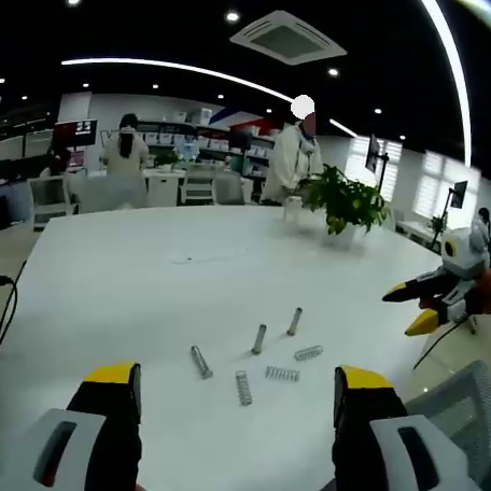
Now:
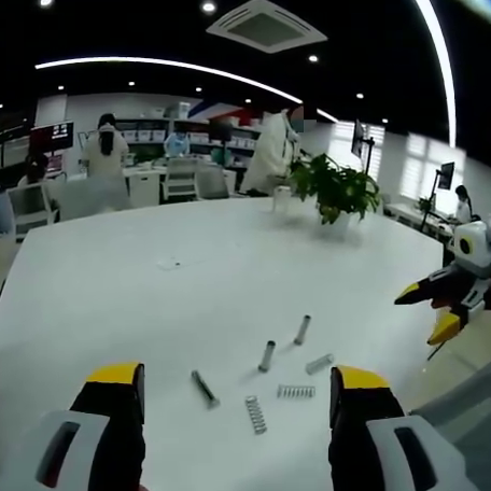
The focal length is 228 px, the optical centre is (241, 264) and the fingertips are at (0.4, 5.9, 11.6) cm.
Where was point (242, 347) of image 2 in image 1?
[239, 331]
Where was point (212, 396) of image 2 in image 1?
[207, 369]
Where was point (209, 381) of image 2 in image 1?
[205, 356]
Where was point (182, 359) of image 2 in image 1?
[183, 336]
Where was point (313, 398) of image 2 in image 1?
[298, 381]
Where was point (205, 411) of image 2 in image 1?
[198, 381]
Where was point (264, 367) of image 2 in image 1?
[256, 350]
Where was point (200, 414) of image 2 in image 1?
[194, 383]
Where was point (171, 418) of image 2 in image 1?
[167, 384]
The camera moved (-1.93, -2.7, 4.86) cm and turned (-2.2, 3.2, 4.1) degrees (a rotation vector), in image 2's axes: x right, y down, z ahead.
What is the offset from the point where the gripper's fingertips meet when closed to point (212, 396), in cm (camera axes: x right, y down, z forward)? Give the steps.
In image 1: (207, 369)
Lens distortion: too large to triangulate
Estimated depth ≈ 25.3 cm
Right of the camera ≈ -3.7 cm
Down from the camera ≈ 16.8 cm
Offset = (right, down, depth) - fingertips = (-3.7, 16.8, 25.3) - (0.4, 5.9, 11.6) = (-4.1, 10.9, 13.7) cm
Is that point where the fingertips would close? no
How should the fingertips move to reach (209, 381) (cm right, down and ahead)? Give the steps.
In image 1: (205, 356)
Lens distortion: too large to triangulate
Estimated depth ≈ 28.3 cm
Right of the camera ≈ -4.5 cm
Down from the camera ≈ 16.2 cm
Offset = (right, down, depth) - fingertips = (-4.5, 16.2, 28.3) - (0.4, 5.9, 11.6) = (-4.9, 10.3, 16.7) cm
Is that point where the fingertips would close? no
